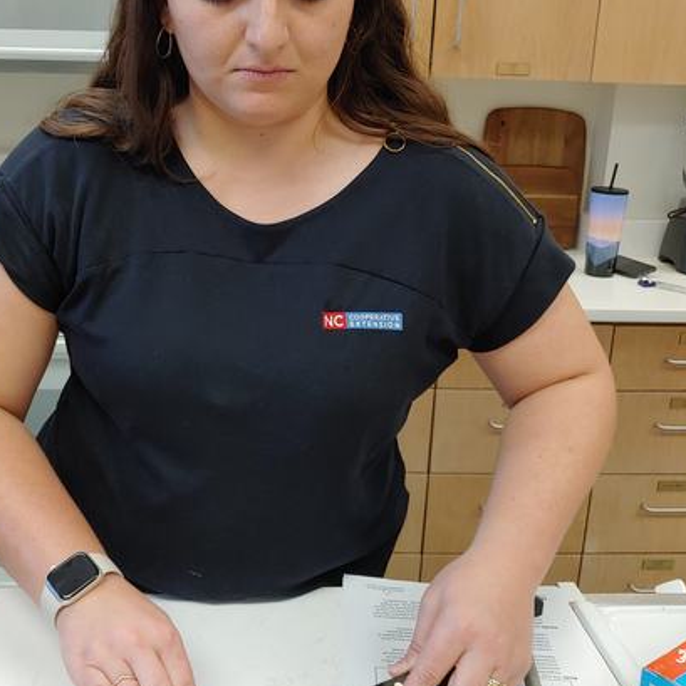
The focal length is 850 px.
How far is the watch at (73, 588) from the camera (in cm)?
75.0
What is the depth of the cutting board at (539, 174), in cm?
235.4
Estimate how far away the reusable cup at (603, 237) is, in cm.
208.9
